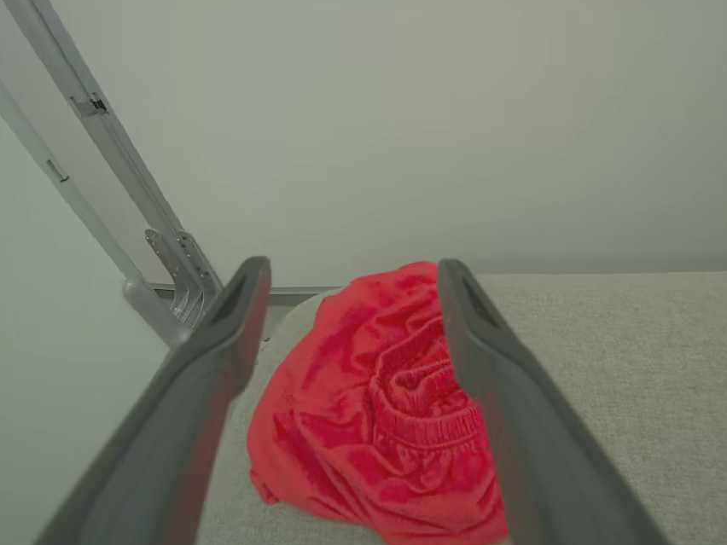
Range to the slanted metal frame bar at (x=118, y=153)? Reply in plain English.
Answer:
About 63.2 cm.
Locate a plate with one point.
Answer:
I can't see the plate here.
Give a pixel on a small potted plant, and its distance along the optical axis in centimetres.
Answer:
I can't tell, because I don't see any small potted plant.
